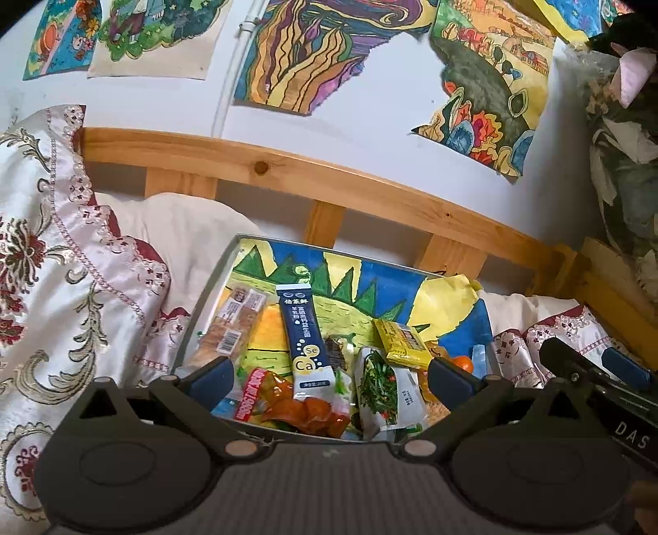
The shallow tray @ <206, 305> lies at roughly 323 mm from the camera.
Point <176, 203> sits 369 mm from the camera.
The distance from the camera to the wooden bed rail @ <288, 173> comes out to 398 mm.
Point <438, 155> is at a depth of 461 mm.
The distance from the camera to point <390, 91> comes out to 408 mm.
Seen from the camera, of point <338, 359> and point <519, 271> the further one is point <519, 271>.
